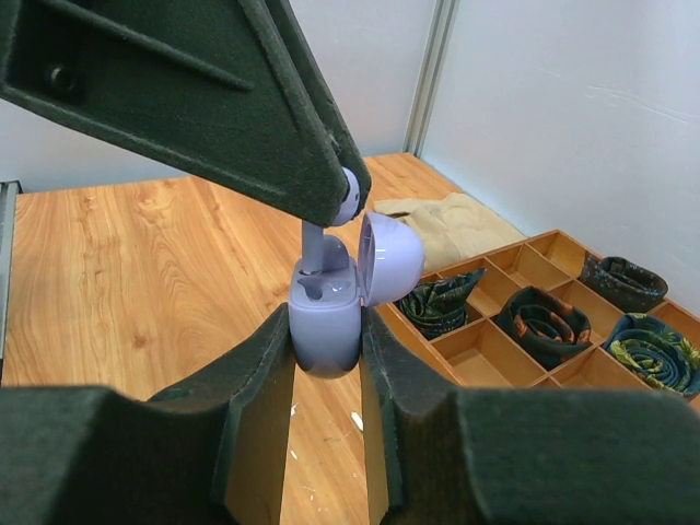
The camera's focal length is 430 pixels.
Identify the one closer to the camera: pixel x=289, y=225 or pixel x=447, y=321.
pixel x=447, y=321

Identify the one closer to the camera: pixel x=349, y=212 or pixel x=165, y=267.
pixel x=349, y=212

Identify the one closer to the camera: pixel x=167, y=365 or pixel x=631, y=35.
pixel x=167, y=365

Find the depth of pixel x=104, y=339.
42.9 cm

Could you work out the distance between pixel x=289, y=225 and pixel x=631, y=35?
51.7 cm

